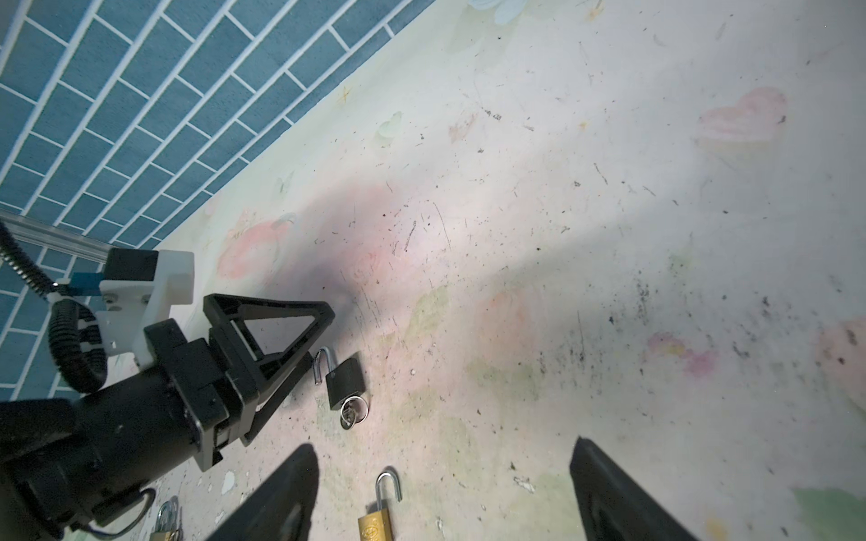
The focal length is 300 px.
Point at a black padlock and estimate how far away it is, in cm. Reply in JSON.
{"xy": [344, 378], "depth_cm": 24.9}
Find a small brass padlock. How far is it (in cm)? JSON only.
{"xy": [374, 524], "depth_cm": 19.9}
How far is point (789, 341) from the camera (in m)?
0.135
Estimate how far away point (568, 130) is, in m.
0.225
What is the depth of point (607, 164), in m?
0.202
